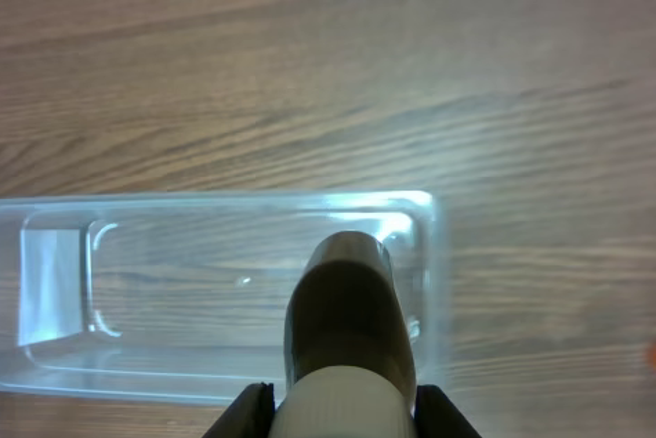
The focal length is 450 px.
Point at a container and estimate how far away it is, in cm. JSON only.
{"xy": [133, 285], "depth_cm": 39.6}
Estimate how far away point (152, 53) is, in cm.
38.8
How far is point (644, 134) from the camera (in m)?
0.330
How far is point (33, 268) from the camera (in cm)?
34.7
